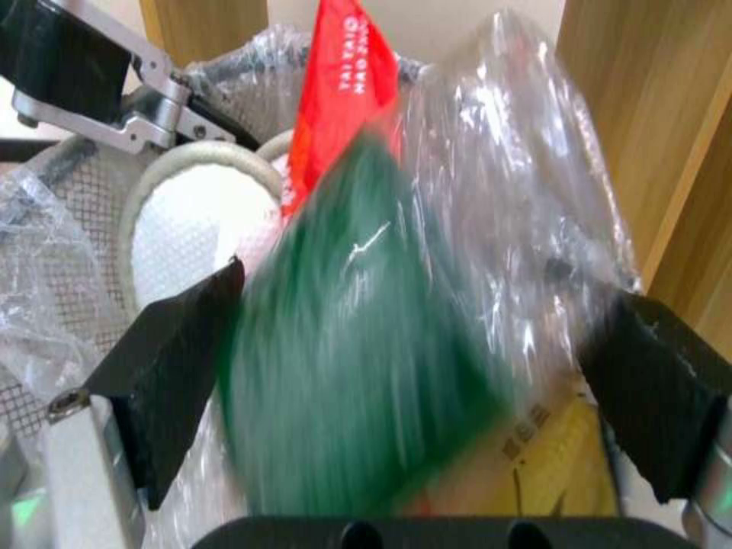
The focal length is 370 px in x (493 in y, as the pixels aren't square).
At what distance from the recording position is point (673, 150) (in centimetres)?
43.0

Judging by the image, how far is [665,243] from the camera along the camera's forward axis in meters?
0.452

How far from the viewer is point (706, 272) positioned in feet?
1.642

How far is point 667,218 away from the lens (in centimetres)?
44.1

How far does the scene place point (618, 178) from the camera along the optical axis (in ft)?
1.719

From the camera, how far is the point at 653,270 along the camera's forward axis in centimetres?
46.9
